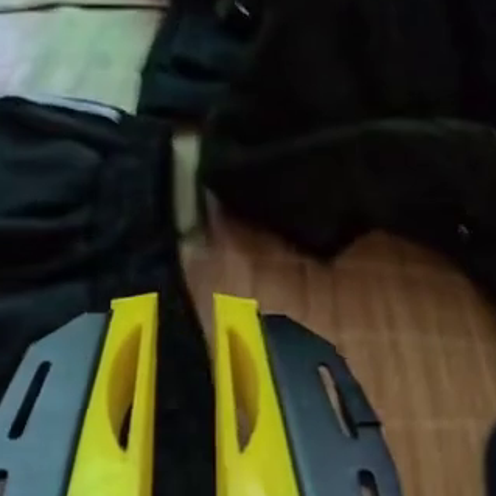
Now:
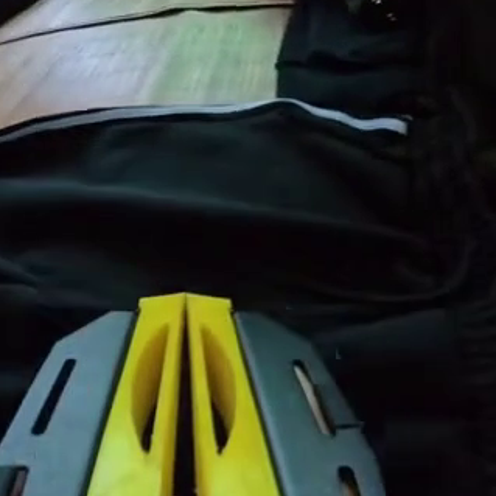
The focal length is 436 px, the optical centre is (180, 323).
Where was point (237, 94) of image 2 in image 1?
[98, 95]
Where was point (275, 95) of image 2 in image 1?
[136, 98]
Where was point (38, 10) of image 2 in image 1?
out of view
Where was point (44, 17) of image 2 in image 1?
out of view
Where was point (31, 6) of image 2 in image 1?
out of view
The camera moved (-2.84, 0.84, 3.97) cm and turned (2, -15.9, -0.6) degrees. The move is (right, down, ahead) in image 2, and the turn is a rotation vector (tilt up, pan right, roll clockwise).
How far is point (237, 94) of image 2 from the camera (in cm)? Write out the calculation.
In image 1: (98, 95)
Lens distortion: too large to triangulate
Depth ≈ 52.6 cm
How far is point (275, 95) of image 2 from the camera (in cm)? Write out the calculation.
In image 1: (136, 98)
Lens distortion: too large to triangulate
Depth ≈ 50.5 cm
